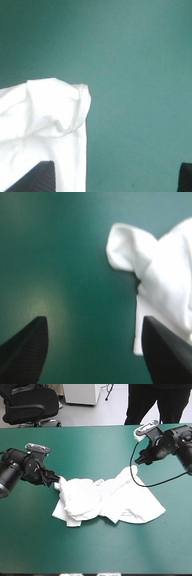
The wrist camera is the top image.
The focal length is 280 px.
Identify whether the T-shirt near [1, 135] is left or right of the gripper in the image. Left.
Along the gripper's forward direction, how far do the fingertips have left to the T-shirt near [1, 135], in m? ~0.157 meters.
